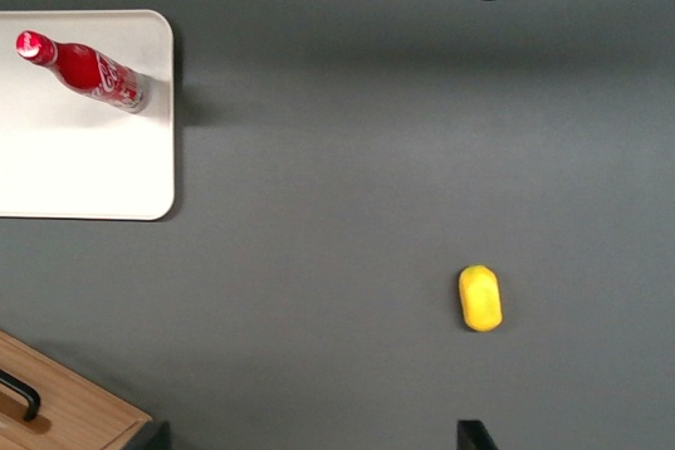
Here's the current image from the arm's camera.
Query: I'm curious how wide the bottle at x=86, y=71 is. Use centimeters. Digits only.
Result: 4.8
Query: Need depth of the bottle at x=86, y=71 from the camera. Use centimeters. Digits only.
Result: 50.3
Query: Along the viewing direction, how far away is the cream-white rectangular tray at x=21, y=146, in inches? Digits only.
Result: 25.6
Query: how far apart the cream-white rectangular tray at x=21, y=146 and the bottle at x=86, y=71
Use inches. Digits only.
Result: 8.9
